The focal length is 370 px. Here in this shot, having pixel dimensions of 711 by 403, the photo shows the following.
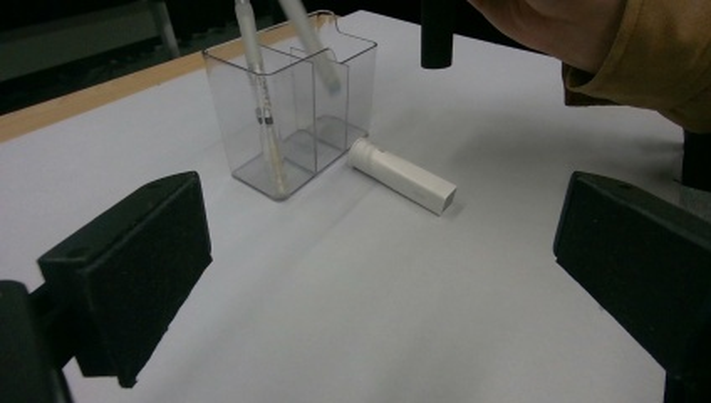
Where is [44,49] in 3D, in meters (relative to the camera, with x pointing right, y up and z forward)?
(-1.162, 0.568, 1.350)

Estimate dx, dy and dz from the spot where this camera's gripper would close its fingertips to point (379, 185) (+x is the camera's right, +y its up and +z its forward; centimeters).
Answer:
(1.5, 0.9, 19.1)

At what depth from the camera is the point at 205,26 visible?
219.0 centimetres

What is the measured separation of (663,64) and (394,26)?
431 millimetres

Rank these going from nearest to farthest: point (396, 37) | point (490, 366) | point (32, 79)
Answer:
point (490, 366), point (396, 37), point (32, 79)

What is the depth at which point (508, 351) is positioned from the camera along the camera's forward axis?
198 mm

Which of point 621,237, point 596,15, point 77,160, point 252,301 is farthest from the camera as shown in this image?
point 77,160

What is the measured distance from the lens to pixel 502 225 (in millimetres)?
269

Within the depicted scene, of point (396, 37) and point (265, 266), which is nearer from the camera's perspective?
point (265, 266)

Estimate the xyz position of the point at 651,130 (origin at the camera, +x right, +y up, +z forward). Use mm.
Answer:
(310, 75, 378)

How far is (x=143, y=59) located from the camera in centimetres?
182.6

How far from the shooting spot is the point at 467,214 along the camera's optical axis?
277 millimetres

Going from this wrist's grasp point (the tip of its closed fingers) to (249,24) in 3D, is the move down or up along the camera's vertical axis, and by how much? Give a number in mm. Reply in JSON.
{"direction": "up", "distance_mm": 112}

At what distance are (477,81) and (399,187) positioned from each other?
0.811 ft

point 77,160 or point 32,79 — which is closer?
point 77,160

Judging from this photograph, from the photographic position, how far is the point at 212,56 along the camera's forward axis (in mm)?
228

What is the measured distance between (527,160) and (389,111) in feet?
0.48

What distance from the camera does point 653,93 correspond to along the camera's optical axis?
0.26m

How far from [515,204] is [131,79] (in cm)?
47.7

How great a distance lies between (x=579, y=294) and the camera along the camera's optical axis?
0.23 metres

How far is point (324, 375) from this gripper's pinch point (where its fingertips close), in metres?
0.12

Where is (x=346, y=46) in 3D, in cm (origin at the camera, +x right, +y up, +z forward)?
(-0.8, 13.3, 31.1)

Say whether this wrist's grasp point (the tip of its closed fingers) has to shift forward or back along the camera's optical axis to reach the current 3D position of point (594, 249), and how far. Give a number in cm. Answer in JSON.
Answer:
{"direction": "back", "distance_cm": 2.9}

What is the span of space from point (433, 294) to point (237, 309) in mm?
118

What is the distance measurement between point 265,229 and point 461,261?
0.451ft

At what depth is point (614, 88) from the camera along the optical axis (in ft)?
0.85

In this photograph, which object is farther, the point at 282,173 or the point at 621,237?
the point at 282,173
